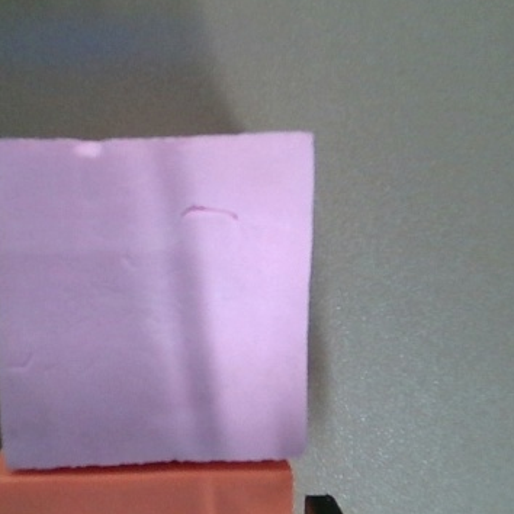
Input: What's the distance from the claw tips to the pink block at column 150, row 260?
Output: Around 9.0 cm
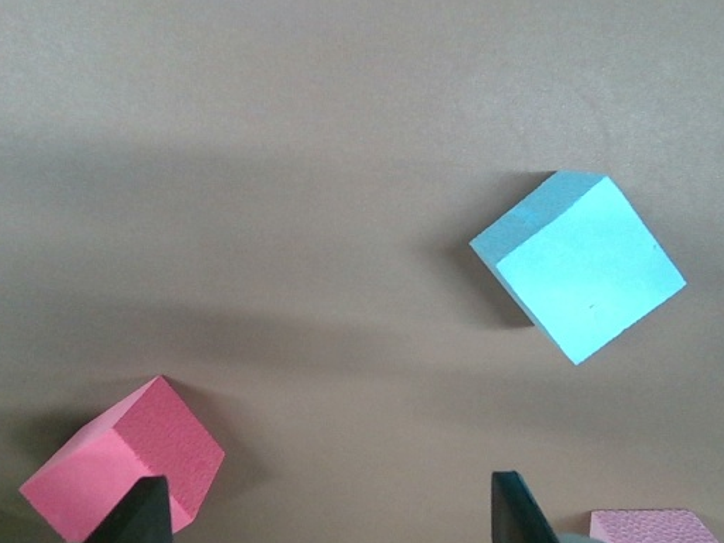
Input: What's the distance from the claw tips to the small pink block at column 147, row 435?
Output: Around 14.2 cm
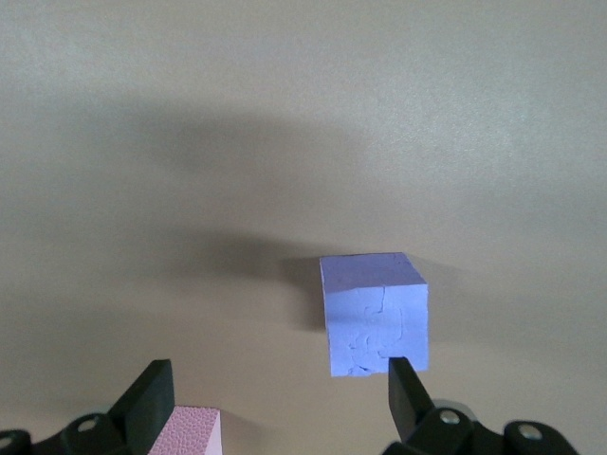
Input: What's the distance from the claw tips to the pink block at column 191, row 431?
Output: Around 17.8 cm
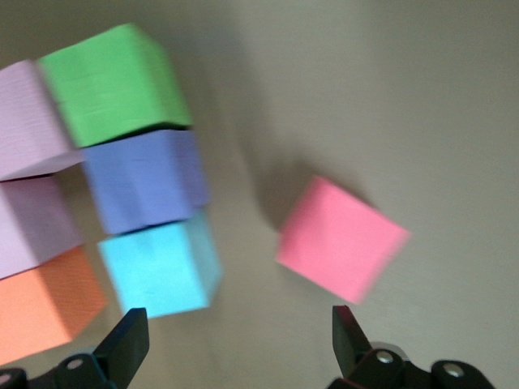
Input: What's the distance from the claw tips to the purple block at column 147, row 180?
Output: Around 10.1 cm
